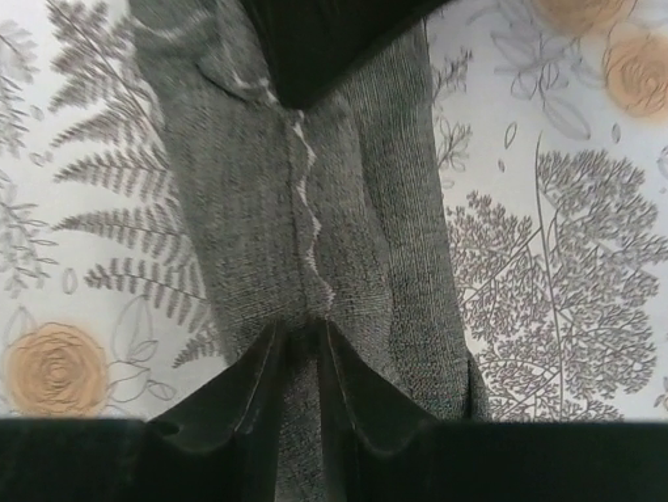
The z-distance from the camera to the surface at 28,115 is 183mm.
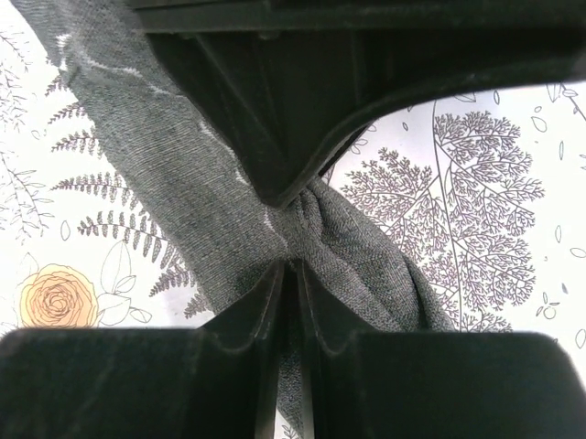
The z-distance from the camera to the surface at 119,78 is 152mm.
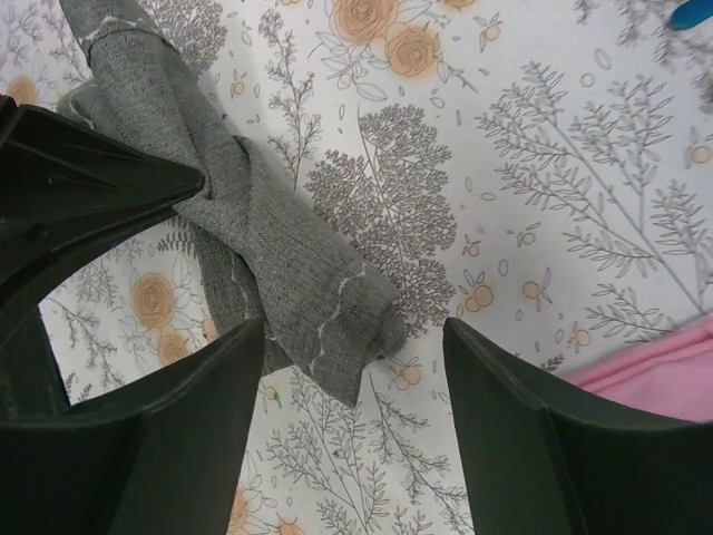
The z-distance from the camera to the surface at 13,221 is 162mm.
